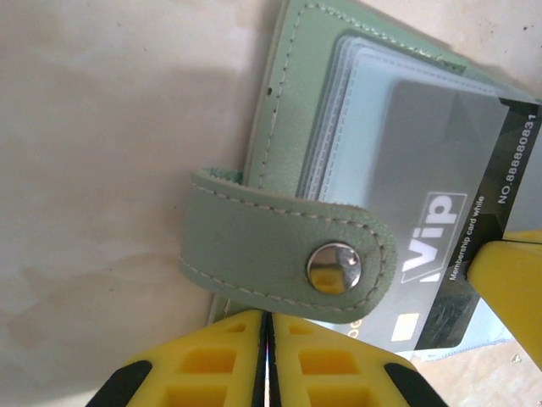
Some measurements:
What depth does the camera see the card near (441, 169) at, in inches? 3.8 in from the camera.
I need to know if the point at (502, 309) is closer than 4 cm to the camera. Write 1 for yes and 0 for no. 0
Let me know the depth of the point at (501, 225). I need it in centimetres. 11.4 cm from the camera.
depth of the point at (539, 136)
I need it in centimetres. That's 11.2 cm.
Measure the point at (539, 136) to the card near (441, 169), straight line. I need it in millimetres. Best guess: 47 mm.
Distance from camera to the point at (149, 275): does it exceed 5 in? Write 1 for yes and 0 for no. 0
